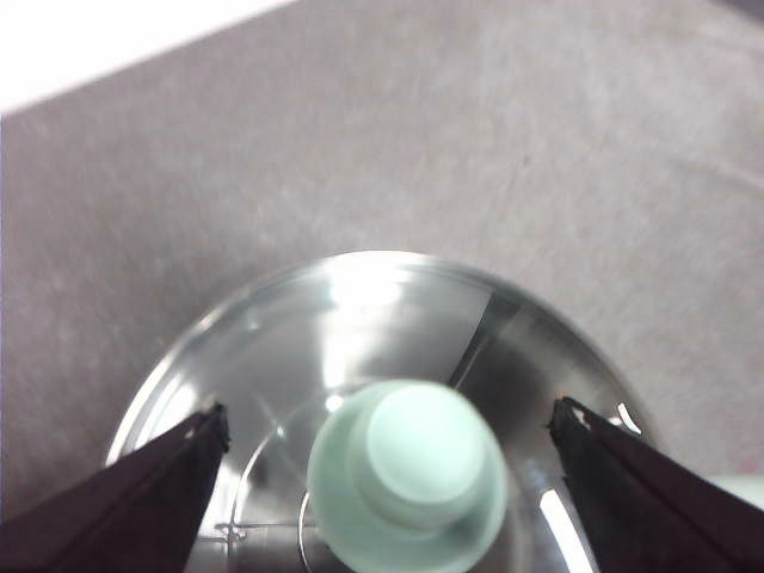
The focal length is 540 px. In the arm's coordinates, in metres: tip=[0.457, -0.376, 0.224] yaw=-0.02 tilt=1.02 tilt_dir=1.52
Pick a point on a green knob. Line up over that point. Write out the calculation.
Green knob: pixel (408, 472)
Going straight down, the gripper lands at: (395, 417)
Error right in the picture ≈ 0.002 m
Error up in the picture ≈ -0.013 m
Picture right, in the arm's axes = (cos(yaw), sin(yaw)) = (cos(-0.02), sin(-0.02)) = (1.000, -0.020)
Picture up, in the arm's axes = (-sin(yaw), cos(yaw)) = (0.020, 1.000)
Move = error right * picture right + error up * picture up = 0.002 * (1.000, -0.020) + (-0.013) * (0.020, 1.000) = (0.002, -0.013) m
Goal = tip + move = (0.457, -0.376) + (0.002, -0.013) = (0.459, -0.389) m
Length of the move = sqrt(0.002^2 + (-0.013)^2) = 0.013 m
Lined up to begin with (within 0.02 m)? 0.013 < 0.02, so yes
